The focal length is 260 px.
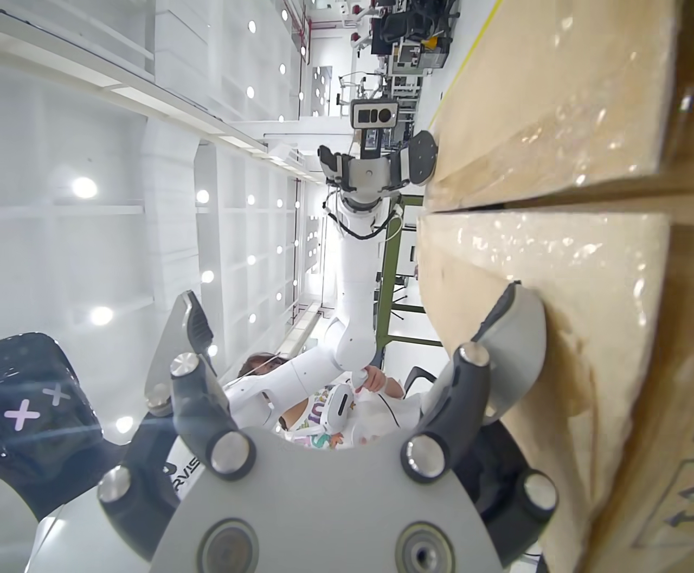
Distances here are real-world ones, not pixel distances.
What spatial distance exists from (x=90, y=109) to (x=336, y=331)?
16.143 ft

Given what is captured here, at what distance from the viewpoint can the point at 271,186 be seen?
6.747 m

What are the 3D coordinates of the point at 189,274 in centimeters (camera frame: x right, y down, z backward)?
(-277.6, 1.1, -477.4)

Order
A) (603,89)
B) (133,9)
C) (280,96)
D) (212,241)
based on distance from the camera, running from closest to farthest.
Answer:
(603,89) → (133,9) → (212,241) → (280,96)

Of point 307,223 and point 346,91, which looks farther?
point 307,223

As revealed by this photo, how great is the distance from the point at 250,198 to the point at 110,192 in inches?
111.95

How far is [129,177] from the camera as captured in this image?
150.25 inches

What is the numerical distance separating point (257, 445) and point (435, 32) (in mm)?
4777

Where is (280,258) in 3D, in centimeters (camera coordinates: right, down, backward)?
(-164.1, -42.5, -723.5)

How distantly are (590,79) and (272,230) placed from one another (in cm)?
717.4

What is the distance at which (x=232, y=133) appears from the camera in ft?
15.430

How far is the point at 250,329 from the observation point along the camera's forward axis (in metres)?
6.417

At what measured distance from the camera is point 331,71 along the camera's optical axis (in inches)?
241.75

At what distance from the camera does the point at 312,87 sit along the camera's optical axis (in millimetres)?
6396

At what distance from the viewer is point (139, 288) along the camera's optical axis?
13.237 feet

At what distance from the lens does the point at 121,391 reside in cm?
375.6

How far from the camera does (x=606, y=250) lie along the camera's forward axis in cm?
6.4

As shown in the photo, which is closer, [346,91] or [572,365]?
[572,365]

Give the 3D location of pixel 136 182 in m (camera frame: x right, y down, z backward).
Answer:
(-3.157, -1.434, -3.925)

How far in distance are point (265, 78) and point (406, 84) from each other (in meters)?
3.102

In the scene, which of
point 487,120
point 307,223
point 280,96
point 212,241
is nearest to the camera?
point 487,120

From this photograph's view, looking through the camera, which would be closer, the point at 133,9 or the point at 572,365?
the point at 572,365

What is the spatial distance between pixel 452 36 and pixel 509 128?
4.684 m
